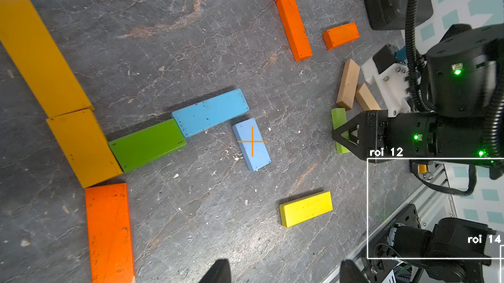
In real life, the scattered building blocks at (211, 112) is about 8.4 cm long.
